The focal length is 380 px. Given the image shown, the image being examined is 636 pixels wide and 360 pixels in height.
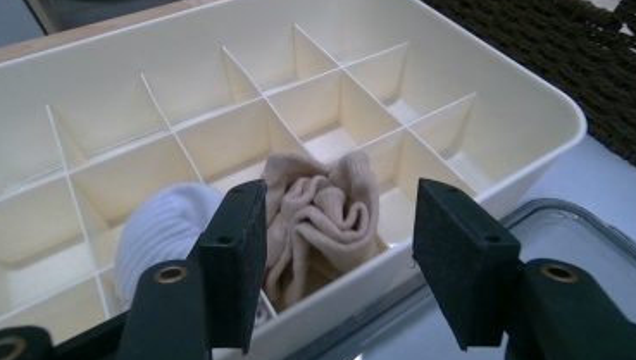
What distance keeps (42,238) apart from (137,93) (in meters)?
0.104

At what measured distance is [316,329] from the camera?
164mm

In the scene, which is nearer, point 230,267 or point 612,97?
point 230,267

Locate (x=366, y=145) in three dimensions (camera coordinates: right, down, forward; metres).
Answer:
(0.026, -0.018, 0.203)

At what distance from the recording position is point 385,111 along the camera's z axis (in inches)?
8.76

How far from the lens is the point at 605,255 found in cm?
22.2

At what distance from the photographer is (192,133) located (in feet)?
0.693

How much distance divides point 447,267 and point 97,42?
0.739 feet

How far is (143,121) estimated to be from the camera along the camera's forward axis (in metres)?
0.254

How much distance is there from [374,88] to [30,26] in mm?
1314

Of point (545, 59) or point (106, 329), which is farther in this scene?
point (545, 59)

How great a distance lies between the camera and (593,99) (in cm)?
27.2

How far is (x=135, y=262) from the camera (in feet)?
0.471

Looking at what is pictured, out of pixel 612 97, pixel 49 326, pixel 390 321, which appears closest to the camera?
pixel 49 326

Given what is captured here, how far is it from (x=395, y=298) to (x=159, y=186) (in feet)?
0.495

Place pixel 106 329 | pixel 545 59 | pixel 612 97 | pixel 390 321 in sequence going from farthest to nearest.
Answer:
pixel 545 59 → pixel 612 97 → pixel 390 321 → pixel 106 329

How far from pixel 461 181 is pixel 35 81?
240 mm

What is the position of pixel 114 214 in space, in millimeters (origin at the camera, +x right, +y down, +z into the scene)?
(-121, 21, 218)

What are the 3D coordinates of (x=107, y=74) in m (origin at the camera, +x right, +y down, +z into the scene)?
(-0.129, -0.064, 0.225)

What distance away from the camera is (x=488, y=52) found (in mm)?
215

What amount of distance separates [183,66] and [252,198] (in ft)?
0.629

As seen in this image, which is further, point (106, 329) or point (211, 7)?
point (211, 7)

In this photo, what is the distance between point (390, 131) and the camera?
0.227 meters
